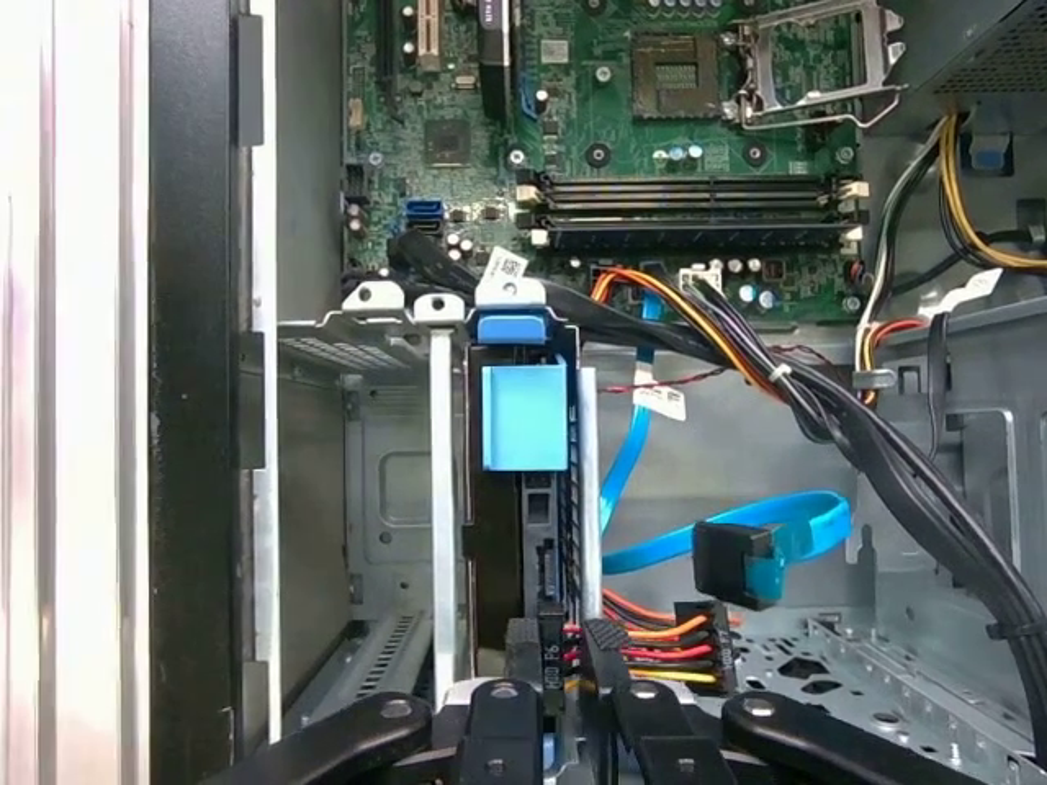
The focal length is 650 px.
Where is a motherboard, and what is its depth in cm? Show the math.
Pixel: (565, 131)
Endpoints: (344, 161), (858, 161)
Apparent size = 858 - 344 = 514 px
Real size ≈ 24.4 cm
Depth = focal length × real size / apparent size = 650 × 24.4 / 514 = 30.9 cm
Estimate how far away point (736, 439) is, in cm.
32.2
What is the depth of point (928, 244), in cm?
31.5
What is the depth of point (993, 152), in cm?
31.8
